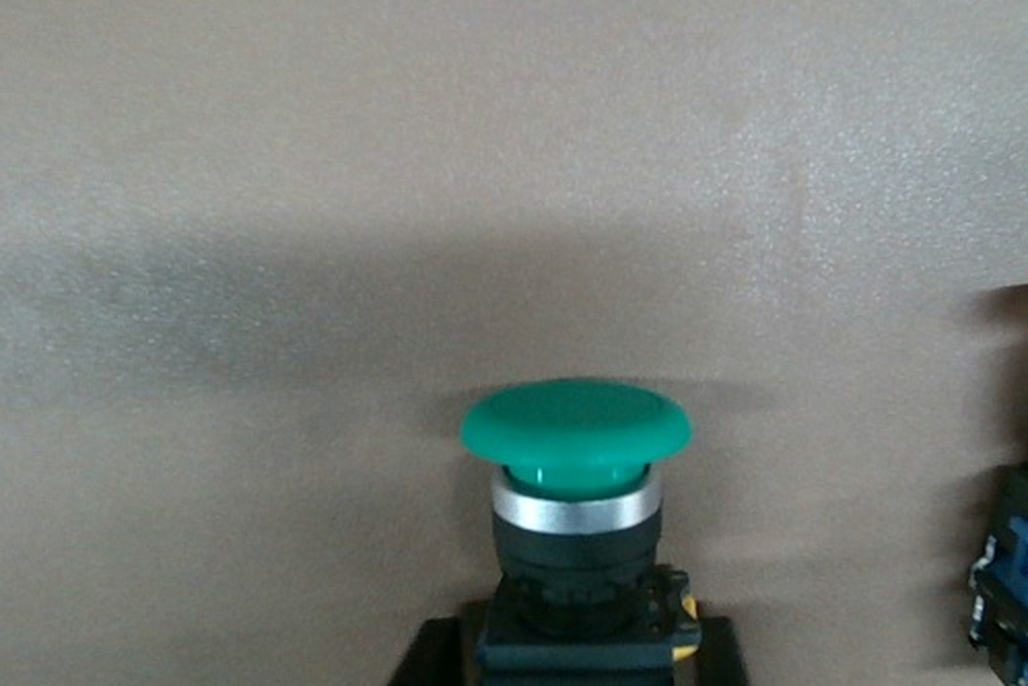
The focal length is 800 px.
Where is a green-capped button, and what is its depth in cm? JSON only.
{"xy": [571, 437], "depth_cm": 12.5}
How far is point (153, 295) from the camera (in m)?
0.148
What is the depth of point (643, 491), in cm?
13.0
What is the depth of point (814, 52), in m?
0.146
